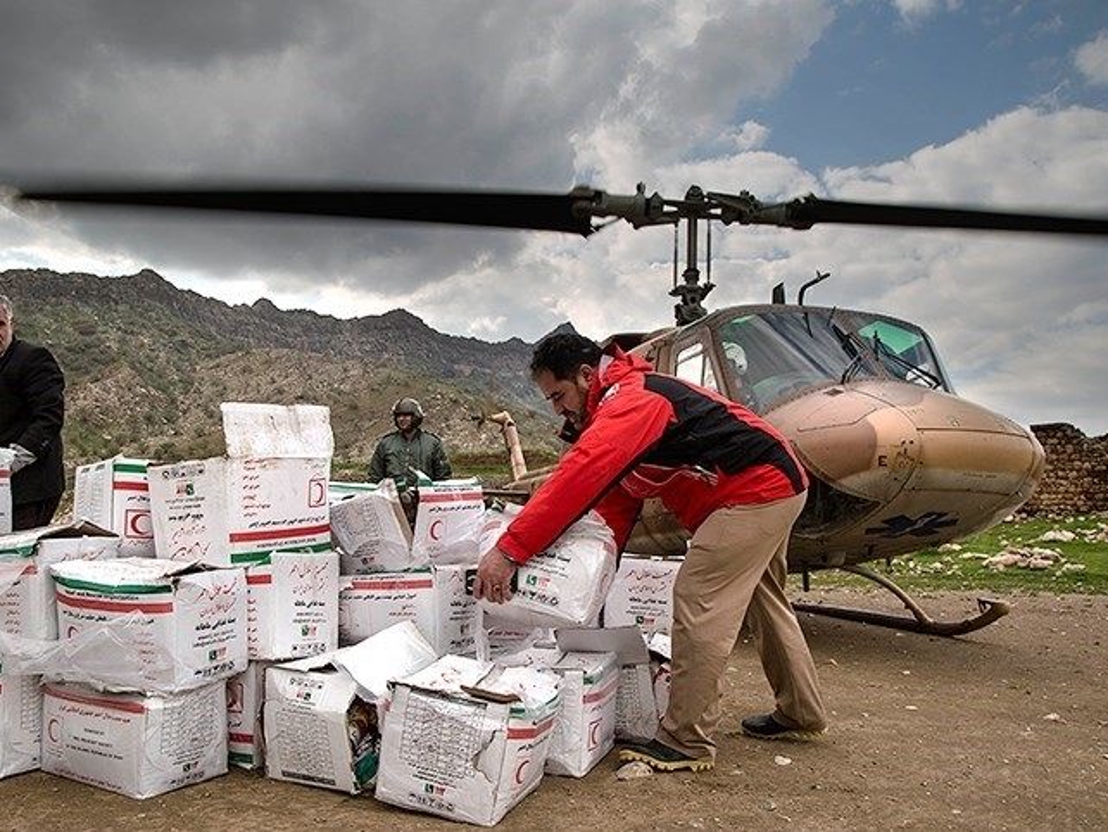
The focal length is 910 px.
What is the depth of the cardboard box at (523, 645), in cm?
397.8
